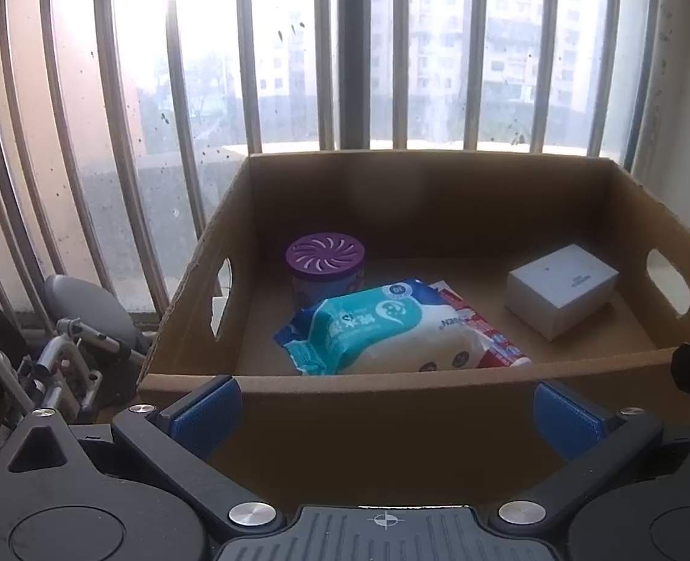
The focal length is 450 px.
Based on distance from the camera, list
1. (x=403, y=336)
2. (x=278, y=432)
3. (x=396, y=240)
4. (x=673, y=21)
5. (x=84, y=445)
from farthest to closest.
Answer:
1. (x=673, y=21)
2. (x=396, y=240)
3. (x=403, y=336)
4. (x=278, y=432)
5. (x=84, y=445)

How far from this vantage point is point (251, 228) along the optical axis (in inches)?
16.30

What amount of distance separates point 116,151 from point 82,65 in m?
0.165

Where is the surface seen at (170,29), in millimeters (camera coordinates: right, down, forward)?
(-278, -381, 597)

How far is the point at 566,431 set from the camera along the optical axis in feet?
0.345

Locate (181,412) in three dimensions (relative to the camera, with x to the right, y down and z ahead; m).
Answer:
(-0.040, 0.032, 0.104)

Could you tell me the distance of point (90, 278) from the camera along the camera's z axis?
829 mm

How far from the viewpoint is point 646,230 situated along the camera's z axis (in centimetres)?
36.4

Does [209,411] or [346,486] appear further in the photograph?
[346,486]

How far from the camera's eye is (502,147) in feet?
2.373

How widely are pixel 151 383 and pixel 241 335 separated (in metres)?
0.187

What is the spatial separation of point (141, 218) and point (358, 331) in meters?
0.620

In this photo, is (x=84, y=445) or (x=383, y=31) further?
(x=383, y=31)

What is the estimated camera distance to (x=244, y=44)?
620 mm

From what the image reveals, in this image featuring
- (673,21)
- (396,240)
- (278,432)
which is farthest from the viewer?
(673,21)

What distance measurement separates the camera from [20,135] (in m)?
0.663

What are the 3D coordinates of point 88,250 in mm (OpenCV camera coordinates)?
(-500, -56, 792)

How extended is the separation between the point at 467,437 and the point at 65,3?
0.820 meters

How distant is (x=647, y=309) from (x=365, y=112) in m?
0.527

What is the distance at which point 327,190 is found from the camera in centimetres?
42.5

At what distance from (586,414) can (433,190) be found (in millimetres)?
351

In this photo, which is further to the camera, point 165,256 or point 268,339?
point 165,256

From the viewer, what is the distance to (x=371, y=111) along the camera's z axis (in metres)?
0.716
